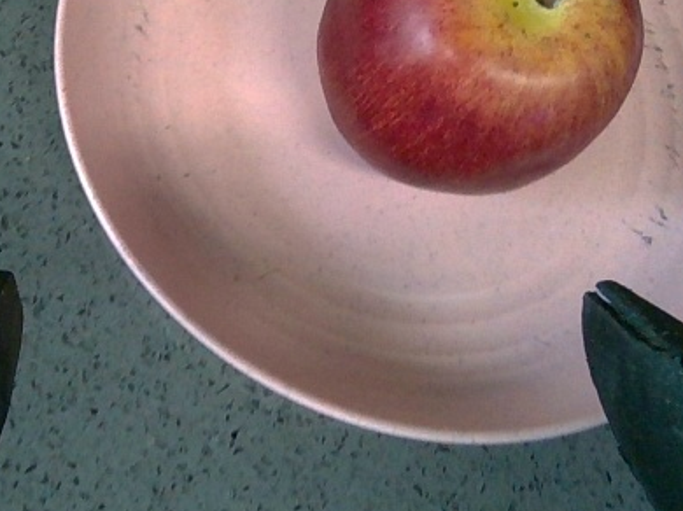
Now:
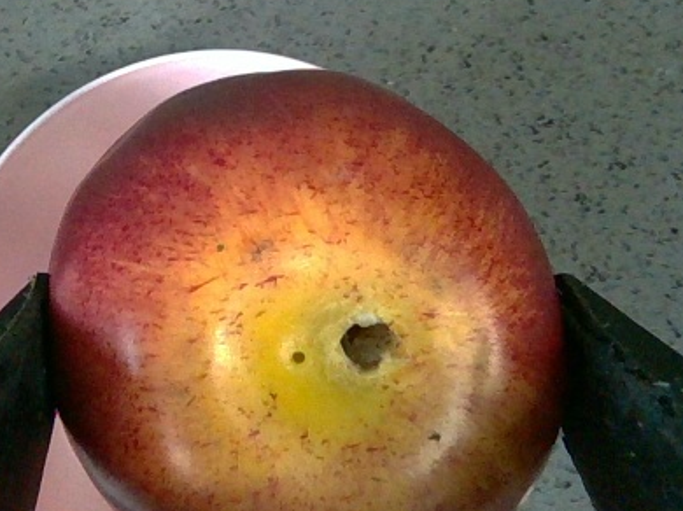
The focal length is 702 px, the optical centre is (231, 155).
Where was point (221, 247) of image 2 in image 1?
moved
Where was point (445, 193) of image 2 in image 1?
moved
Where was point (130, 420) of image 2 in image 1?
moved
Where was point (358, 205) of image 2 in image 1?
moved
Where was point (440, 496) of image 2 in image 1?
moved
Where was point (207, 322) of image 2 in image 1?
moved
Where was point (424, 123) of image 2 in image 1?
moved
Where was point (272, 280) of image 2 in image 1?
moved
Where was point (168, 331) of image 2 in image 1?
moved
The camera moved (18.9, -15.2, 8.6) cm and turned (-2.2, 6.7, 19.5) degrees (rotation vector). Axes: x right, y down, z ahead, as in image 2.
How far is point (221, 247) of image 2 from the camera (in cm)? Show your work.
Match in image 1: it moved, so can't triangulate
Depth by eye ≈ 8.1 cm
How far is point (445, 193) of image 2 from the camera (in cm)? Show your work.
Match in image 1: it moved, so can't triangulate
Depth by eye ≈ 8.6 cm
